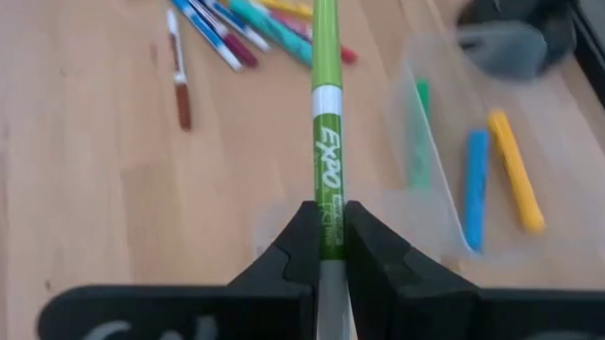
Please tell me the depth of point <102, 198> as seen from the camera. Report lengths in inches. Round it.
12
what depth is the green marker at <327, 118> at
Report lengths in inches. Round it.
5
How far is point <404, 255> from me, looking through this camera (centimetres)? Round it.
7
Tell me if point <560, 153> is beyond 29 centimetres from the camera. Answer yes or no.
yes
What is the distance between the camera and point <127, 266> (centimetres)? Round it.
28
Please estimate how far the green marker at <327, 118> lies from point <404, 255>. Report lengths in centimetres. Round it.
6
